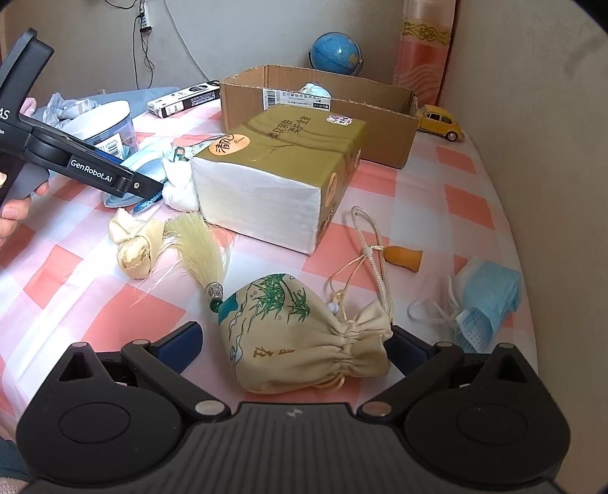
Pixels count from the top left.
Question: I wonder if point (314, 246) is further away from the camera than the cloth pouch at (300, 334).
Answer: yep

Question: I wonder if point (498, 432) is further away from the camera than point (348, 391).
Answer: nope

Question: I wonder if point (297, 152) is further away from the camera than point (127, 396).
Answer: yep

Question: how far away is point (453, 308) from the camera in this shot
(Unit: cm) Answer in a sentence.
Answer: Measured from the camera, point (453, 308) is 16.4 centimetres away.

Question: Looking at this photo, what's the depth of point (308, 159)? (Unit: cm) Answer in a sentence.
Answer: The z-distance from the camera to point (308, 159) is 17.6 centimetres.

